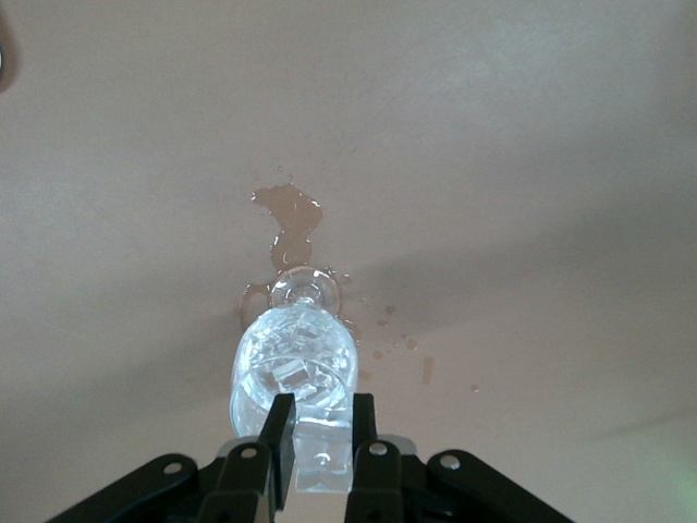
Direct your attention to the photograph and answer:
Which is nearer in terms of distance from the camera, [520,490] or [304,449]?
[520,490]

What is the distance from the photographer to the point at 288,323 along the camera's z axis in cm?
26.7

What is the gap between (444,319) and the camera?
1.391 feet

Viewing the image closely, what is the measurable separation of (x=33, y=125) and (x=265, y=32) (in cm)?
21.8

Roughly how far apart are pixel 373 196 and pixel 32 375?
1.240 feet

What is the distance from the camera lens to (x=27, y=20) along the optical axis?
34.6 centimetres

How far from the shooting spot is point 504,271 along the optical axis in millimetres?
416

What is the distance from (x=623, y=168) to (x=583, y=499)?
373 mm

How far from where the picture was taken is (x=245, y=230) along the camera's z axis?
0.393 m

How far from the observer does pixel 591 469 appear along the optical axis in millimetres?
473

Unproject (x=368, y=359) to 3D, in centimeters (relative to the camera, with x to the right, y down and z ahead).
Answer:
(1.8, 9.7, 42.7)

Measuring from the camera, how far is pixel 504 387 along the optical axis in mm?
444

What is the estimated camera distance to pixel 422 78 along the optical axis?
37.4cm

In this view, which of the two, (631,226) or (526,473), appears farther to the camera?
(526,473)

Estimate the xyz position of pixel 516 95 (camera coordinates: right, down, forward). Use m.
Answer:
(0.151, -0.153, 0.381)

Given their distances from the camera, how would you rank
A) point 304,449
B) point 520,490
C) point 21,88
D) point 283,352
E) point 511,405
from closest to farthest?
point 520,490 < point 304,449 < point 283,352 < point 21,88 < point 511,405

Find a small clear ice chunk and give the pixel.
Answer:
(323,463)

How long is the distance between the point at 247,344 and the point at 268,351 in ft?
0.050
